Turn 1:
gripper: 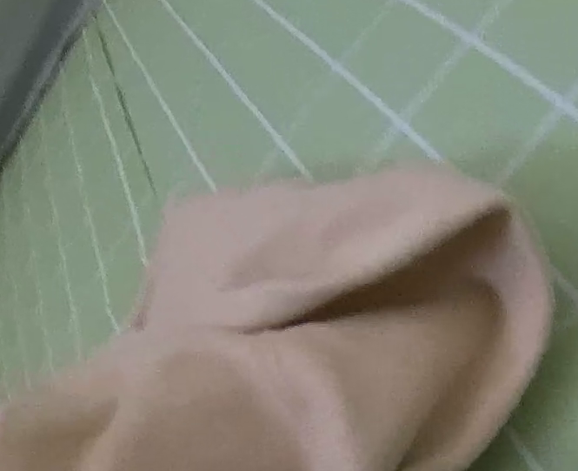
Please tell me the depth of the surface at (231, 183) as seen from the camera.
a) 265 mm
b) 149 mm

a) 265 mm

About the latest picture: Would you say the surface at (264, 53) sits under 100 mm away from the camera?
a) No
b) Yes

a) No

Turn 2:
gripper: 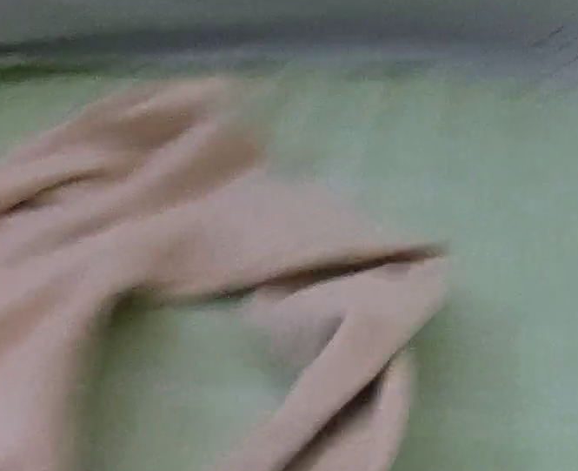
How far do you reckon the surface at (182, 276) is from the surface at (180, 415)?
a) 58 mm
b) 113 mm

a) 58 mm

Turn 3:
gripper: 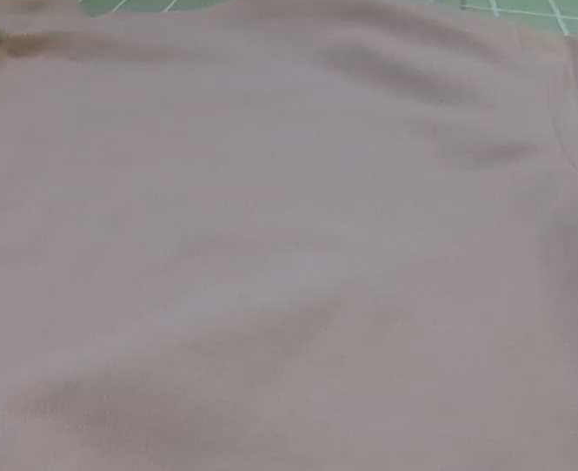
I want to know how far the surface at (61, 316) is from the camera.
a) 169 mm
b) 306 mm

a) 169 mm

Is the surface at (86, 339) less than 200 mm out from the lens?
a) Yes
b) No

a) Yes

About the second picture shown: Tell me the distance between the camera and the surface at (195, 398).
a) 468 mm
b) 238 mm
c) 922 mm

b) 238 mm

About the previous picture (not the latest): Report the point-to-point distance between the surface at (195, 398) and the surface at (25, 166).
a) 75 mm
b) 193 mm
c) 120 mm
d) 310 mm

b) 193 mm

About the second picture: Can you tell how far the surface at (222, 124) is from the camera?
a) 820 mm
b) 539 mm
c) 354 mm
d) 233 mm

c) 354 mm

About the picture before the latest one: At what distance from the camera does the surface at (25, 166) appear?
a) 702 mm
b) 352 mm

b) 352 mm

